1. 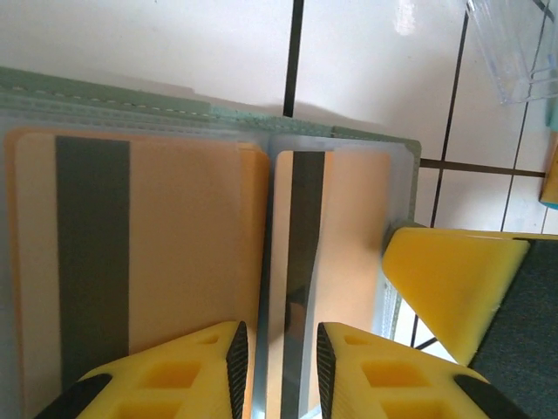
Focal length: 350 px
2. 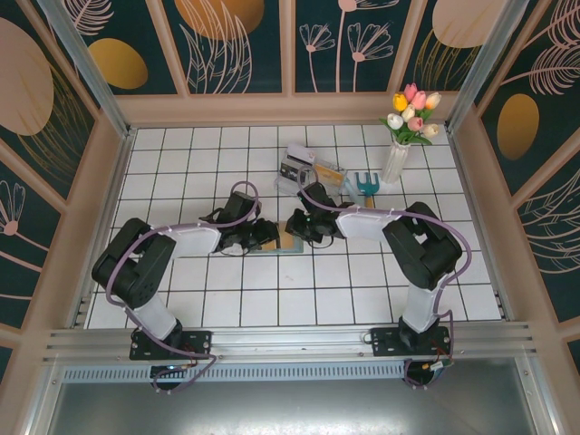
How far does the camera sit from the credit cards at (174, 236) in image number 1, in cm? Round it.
8cm
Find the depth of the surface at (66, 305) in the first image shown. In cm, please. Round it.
6cm
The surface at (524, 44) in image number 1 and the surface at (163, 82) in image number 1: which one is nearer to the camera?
The surface at (163, 82) in image number 1
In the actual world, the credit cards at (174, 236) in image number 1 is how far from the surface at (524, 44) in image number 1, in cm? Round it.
23cm
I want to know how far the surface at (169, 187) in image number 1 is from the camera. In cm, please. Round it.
7cm
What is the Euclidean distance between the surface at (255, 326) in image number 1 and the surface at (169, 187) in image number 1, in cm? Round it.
5cm
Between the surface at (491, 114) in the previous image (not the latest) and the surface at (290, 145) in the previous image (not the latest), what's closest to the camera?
The surface at (290, 145) in the previous image (not the latest)
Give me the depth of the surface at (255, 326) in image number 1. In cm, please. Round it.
10cm
